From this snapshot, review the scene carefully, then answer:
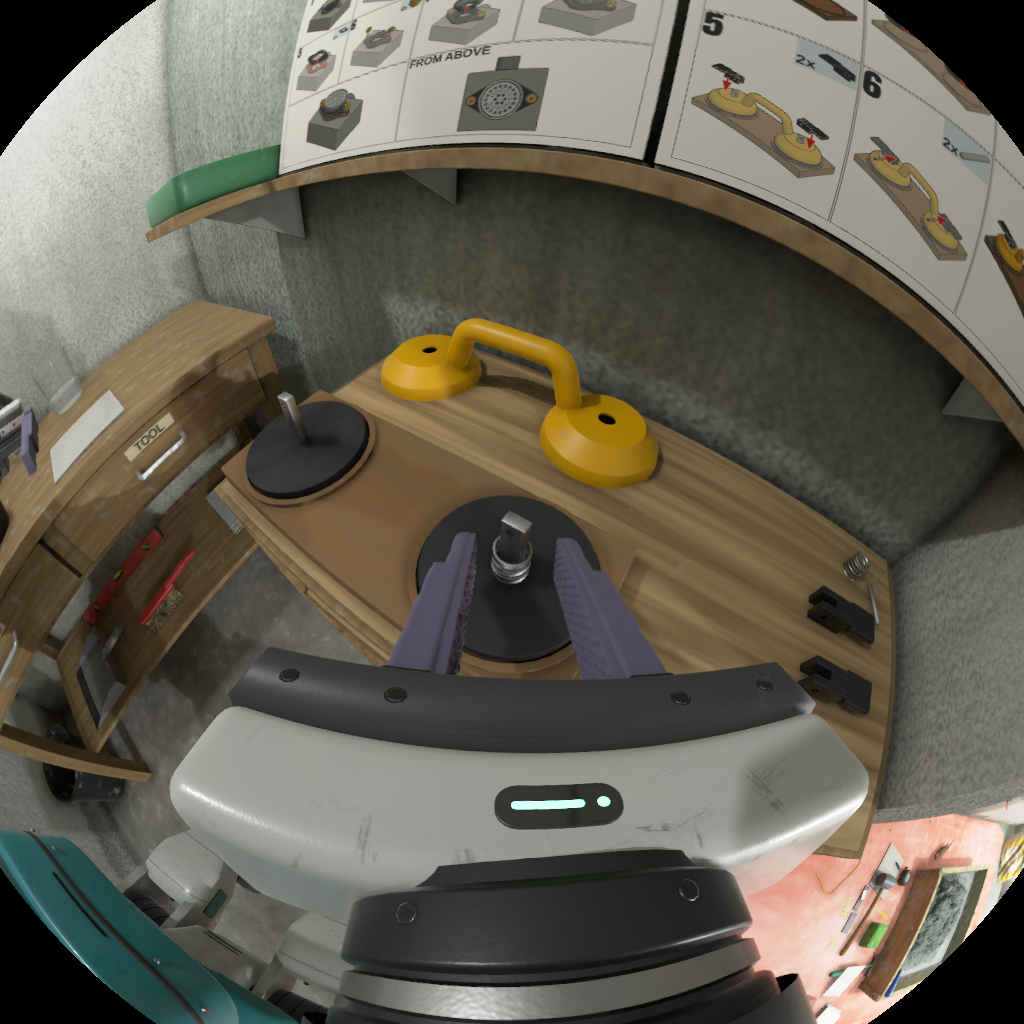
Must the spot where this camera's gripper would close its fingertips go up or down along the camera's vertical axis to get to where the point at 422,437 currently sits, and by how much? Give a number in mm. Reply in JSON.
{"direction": "up", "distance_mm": 94}

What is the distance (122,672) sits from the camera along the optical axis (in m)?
0.59

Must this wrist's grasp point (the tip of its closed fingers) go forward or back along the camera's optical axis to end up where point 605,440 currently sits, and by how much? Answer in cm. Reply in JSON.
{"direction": "forward", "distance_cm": 10.4}

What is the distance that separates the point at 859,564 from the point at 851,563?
0.43 inches

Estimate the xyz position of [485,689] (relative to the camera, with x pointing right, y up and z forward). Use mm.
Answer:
(-5, -36, 70)

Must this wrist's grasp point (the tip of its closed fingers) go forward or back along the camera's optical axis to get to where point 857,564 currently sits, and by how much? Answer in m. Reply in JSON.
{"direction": "forward", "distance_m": 0.056}

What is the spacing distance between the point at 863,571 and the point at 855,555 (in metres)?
0.02

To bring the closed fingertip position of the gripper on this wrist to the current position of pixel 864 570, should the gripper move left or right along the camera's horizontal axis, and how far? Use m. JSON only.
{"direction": "right", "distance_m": 0.353}

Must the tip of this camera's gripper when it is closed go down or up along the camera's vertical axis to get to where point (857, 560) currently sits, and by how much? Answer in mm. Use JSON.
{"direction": "down", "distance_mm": 24}

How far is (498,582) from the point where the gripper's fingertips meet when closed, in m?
0.03

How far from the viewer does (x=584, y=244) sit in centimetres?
29.6

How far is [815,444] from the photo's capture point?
296 millimetres

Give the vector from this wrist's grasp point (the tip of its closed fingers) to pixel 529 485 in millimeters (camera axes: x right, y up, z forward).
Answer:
(13, 46, 107)

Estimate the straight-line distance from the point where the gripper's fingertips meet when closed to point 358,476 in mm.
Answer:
152

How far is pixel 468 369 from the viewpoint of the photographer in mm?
384

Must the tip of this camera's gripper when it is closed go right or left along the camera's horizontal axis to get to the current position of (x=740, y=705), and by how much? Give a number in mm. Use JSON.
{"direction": "right", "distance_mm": 47}

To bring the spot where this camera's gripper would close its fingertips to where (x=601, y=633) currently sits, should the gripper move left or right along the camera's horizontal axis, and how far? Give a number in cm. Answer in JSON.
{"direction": "right", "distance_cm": 2.6}

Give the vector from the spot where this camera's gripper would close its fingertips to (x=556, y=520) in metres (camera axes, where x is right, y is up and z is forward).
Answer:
(0.028, 0.018, 0.048)

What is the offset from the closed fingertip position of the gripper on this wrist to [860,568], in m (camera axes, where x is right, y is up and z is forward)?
(0.348, -0.033, 0.053)

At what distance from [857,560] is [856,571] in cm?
1.2
